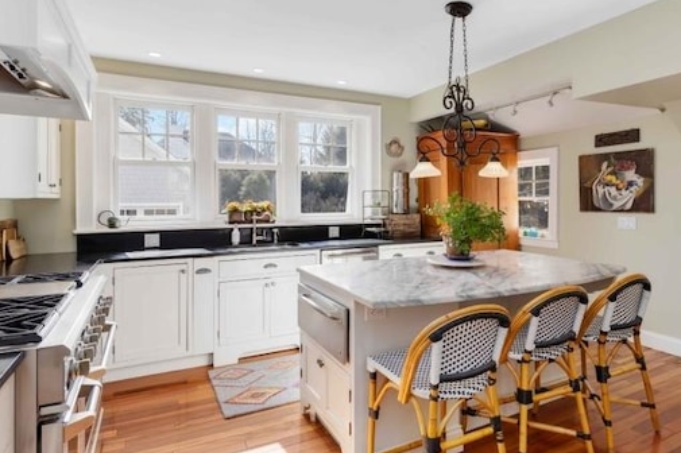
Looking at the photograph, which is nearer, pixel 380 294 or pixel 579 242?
pixel 380 294

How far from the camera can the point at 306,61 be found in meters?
3.64

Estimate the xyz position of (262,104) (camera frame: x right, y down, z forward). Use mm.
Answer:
(-770, -1203, 4167)

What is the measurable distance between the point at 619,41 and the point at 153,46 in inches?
131

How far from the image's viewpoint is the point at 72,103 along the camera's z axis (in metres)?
1.98

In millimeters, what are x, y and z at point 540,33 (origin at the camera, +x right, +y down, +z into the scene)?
(1423, -1379, 2994)

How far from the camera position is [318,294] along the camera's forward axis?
2307 mm

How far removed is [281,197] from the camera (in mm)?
4407

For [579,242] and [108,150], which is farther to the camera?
[579,242]

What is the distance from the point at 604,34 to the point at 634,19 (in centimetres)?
19

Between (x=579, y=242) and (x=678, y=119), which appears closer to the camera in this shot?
(x=678, y=119)

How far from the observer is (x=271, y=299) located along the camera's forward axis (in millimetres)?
3665

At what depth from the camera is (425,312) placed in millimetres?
2131

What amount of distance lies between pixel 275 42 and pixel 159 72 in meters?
1.24

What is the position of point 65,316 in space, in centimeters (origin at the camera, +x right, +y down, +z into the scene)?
(-103, 33, 159)

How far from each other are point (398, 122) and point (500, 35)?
190 cm

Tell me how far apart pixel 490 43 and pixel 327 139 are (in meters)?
2.04

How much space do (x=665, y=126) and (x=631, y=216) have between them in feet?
2.75

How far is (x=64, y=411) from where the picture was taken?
4.08 feet

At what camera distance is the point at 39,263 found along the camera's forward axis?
285cm

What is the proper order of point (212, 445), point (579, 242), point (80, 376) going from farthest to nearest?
point (579, 242)
point (212, 445)
point (80, 376)

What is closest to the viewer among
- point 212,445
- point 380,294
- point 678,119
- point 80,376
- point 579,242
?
point 80,376

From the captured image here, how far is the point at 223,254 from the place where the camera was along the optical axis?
3.47 m
